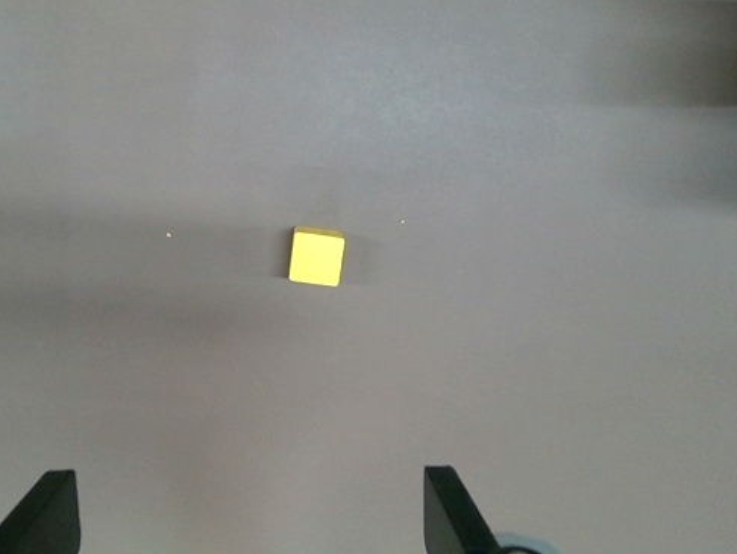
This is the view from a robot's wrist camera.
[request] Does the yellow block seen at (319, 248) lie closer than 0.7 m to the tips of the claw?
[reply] yes
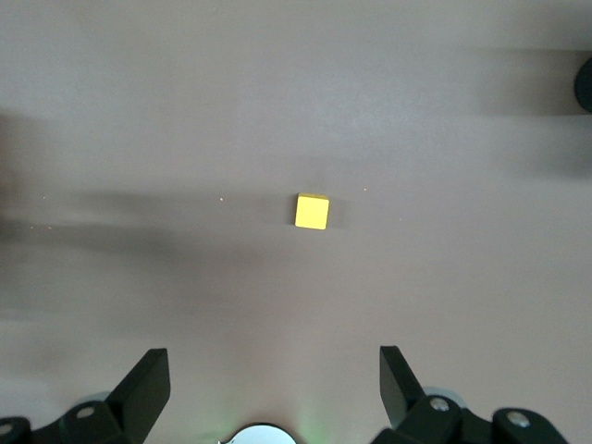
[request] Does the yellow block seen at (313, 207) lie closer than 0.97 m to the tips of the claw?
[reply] yes
